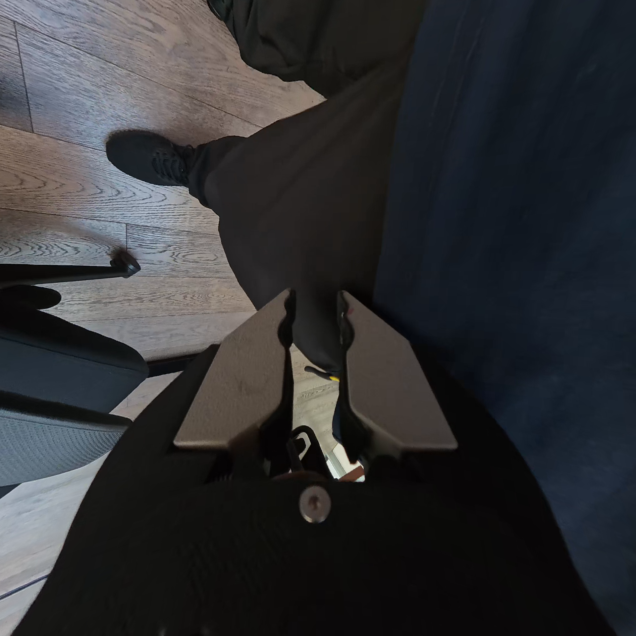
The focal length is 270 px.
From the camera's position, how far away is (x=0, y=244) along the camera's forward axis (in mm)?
619

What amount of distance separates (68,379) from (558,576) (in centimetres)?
47.1

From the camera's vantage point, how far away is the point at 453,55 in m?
0.080

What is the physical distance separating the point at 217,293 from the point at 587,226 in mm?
1066

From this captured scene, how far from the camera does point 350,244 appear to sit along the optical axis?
0.139 metres

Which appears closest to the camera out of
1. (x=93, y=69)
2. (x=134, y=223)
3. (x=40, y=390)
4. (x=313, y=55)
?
(x=40, y=390)

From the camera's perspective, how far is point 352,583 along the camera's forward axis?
0.041 metres

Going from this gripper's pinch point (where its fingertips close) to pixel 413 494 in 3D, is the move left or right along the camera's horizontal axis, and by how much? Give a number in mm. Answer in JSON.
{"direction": "right", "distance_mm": 19}

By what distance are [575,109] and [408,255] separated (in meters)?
0.054

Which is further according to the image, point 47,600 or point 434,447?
point 434,447

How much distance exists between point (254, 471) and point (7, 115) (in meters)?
0.841

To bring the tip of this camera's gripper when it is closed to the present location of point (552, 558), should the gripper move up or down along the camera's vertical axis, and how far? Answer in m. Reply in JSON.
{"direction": "down", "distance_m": 0.057}

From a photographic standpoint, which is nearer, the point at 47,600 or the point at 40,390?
the point at 47,600

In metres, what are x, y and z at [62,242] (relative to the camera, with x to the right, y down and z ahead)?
(-0.648, -0.190, 0.675)

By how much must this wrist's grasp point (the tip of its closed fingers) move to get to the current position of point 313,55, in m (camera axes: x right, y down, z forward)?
(-0.006, -0.391, 0.260)

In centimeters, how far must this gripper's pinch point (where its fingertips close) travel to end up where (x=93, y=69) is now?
74.8

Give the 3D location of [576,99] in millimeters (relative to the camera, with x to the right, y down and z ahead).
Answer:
(64, -54, 66)

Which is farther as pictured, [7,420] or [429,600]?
[7,420]

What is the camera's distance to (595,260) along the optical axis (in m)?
0.068

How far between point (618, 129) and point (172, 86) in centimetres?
82.0

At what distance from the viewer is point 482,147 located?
8.0cm

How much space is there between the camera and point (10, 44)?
46.1cm

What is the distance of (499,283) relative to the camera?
0.084 metres

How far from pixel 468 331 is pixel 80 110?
0.831 metres

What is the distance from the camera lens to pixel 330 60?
37.8cm

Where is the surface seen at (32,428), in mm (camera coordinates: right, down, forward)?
(-200, 77, 187)

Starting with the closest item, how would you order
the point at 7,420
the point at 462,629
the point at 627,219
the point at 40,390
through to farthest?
the point at 462,629 → the point at 627,219 → the point at 7,420 → the point at 40,390
